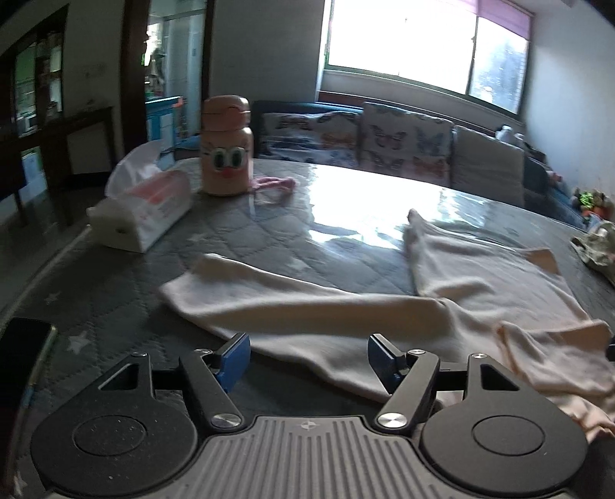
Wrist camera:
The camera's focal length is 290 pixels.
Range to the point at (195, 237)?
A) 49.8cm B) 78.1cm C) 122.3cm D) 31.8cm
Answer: D) 31.8cm
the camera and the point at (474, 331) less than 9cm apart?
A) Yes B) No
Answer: B) No
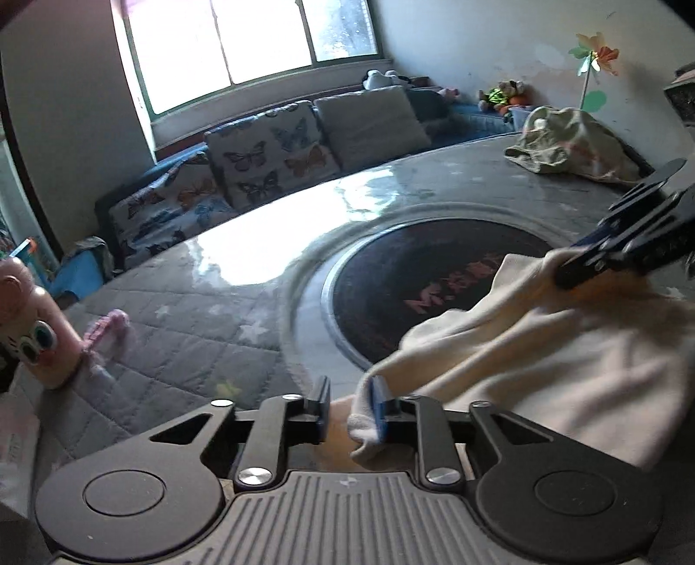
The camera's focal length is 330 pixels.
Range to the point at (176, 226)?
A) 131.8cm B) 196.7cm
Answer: A) 131.8cm
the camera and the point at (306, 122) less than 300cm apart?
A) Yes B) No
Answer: A) Yes
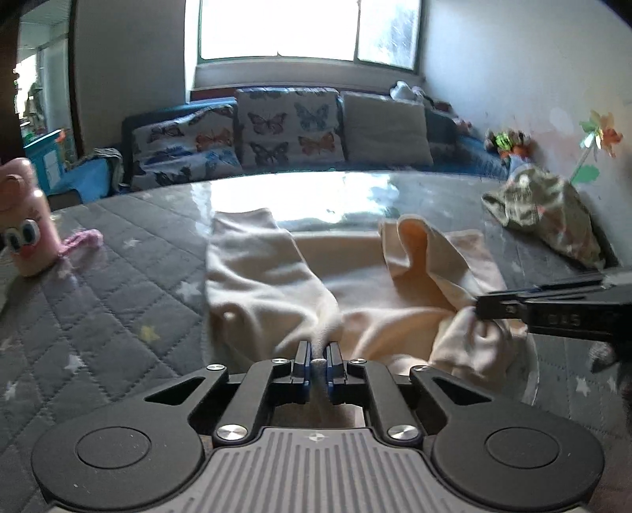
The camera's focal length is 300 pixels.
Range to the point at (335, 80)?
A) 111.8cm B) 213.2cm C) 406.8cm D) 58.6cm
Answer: B) 213.2cm
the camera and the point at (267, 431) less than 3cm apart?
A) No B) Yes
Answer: A) No
